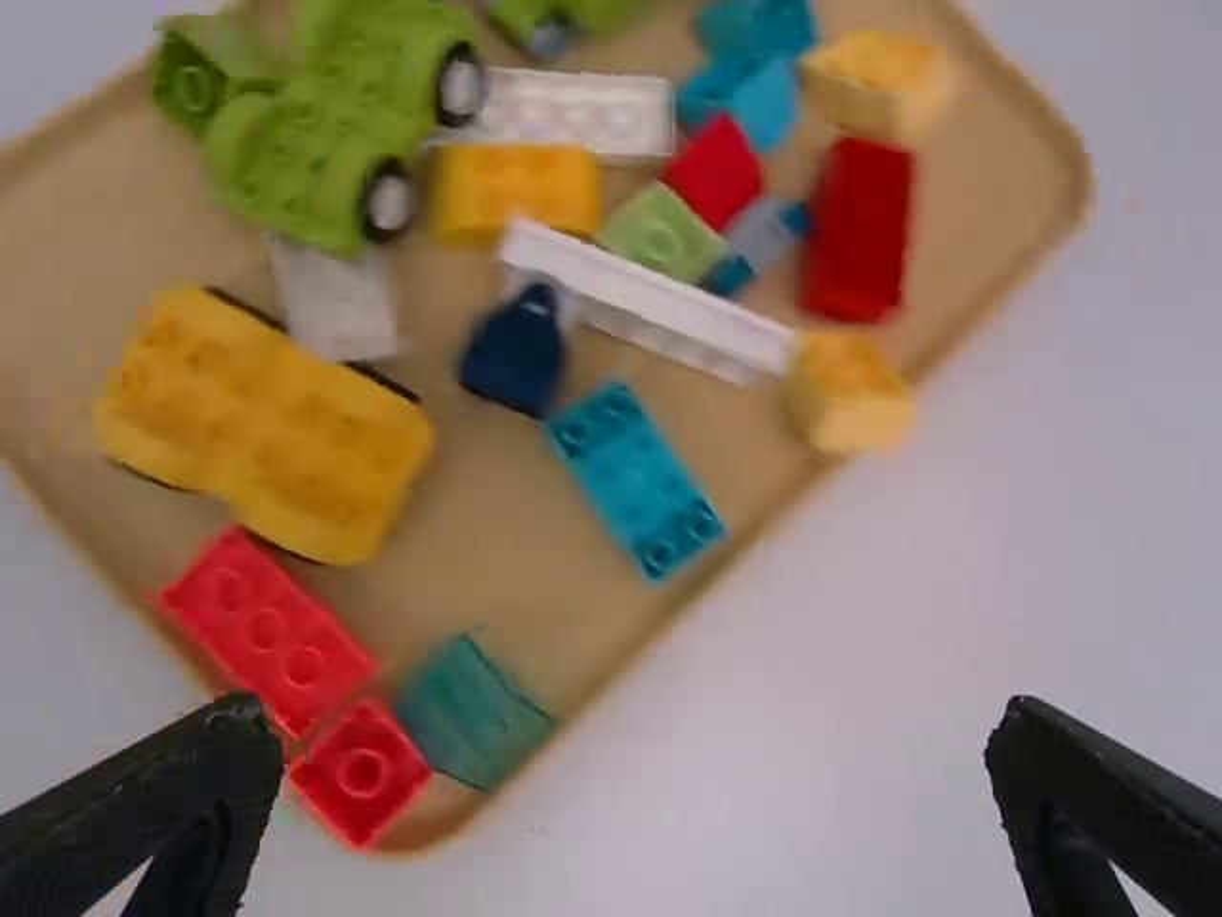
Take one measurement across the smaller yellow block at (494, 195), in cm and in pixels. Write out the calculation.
Physical size ≈ 6.0 cm
Endpoints: (430, 195), (602, 195)
Size in pixels = 602 - 430 = 172 px
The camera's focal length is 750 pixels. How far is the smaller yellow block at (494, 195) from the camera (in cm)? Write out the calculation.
Depth = focal length × physical size / size in pixels = 750 × 6.0 / 172 = 26.2 cm
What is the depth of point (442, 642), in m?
0.248
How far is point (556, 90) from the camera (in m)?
0.270
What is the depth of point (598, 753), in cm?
25.2
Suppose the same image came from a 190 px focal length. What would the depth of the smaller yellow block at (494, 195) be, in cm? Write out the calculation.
Depth = focal length × physical size / size in pixels = 190 × 6.0 / 172 = 6.6 cm
